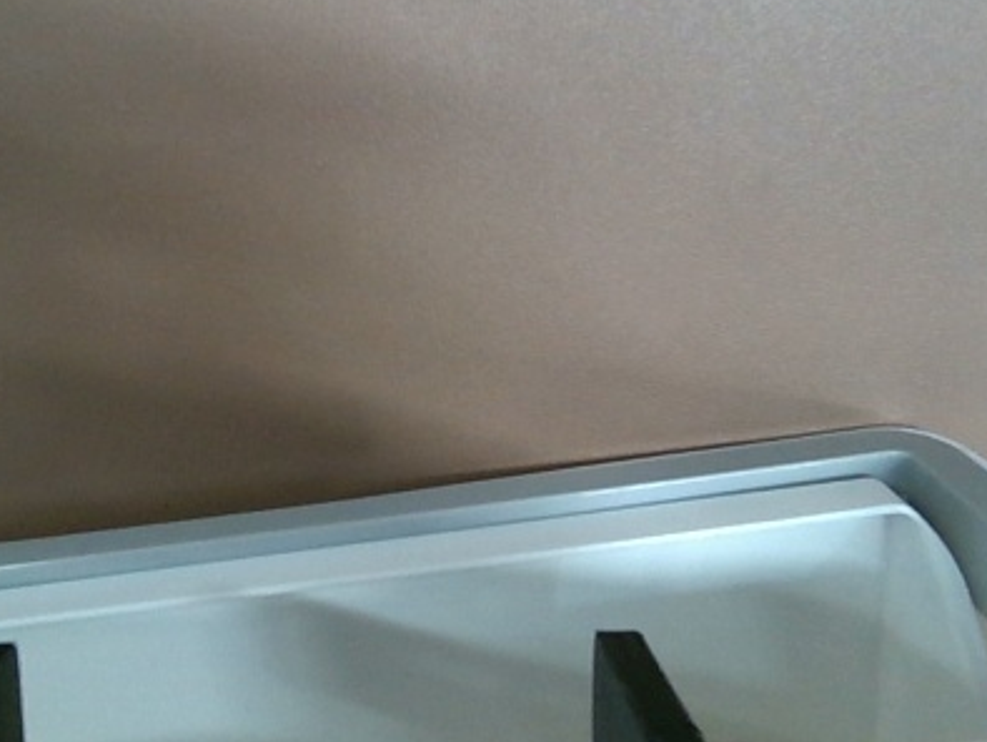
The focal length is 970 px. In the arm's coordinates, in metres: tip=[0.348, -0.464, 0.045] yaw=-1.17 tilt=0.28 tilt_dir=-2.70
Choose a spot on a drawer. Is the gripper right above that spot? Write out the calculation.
Drawer: at (321, 610)
Going straight down, the gripper lands at: (315, 658)
Gap right in the image ≈ 0.000 m
Gap up in the image ≈ -0.008 m (as if seen from straight overhead; perspective puts the point's pixel above the landing spot)
Image right, in the arm's axes = (cos(yaw), sin(yaw)) = (cos(-1.17), sin(-1.17)) = (0.390, -0.921)
Image up, in the arm's axes = (-sin(yaw), cos(yaw)) = (0.921, 0.390)
Move = gap right × image right + gap up × image up = 0.000 × (0.390, -0.921) + (-0.008) × (0.921, 0.390) = (-0.007, -0.003) m
Target = tip + move = (0.348, -0.464) + (-0.007, -0.003) = (0.341, -0.467) m
Length of the move = √((-0.007)² + (-0.003)²) = 0.008 m
Lined up (within 0.02 m)? 0.008 < 0.02, so yes
